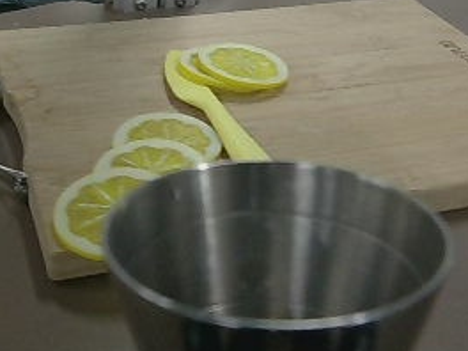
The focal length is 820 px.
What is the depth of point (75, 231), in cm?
36.4
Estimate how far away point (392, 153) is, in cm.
44.5
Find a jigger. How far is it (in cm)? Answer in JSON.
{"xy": [279, 284], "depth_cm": 13.3}
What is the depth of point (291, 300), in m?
0.132
